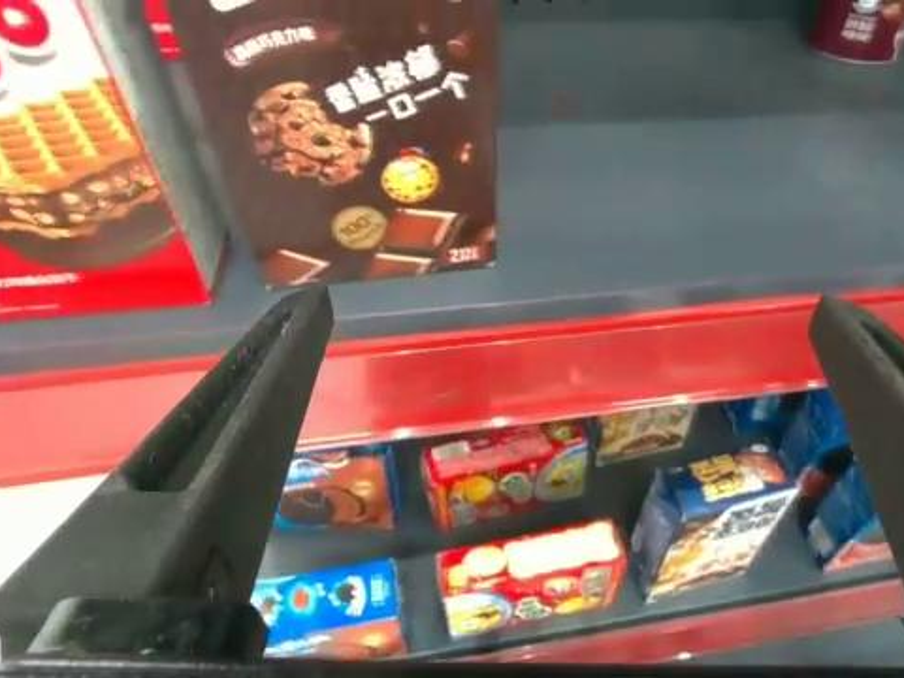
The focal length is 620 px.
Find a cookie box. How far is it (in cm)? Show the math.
Pixel: (532, 577)
Edges: (443, 596), (625, 557)
Size in the image = √((625 - 443)² + (596 - 557)²) = 186 px
Real size ≈ 14.5 cm
Distance = focal length · real size / size in the image = 620 · 14.5 / 186 = 48.3 cm
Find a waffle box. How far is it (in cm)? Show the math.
Pixel: (343, 87)
Edges: (209, 143), (494, 143)
Size in the image = 494 - 209 = 285 px
Real size ≈ 8.8 cm
Distance = focal length · real size / size in the image = 620 · 8.8 / 285 = 19.1 cm
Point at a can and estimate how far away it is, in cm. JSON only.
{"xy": [863, 31], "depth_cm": 41.6}
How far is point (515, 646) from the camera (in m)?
0.509
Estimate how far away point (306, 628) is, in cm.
42.6
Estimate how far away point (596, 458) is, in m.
0.611
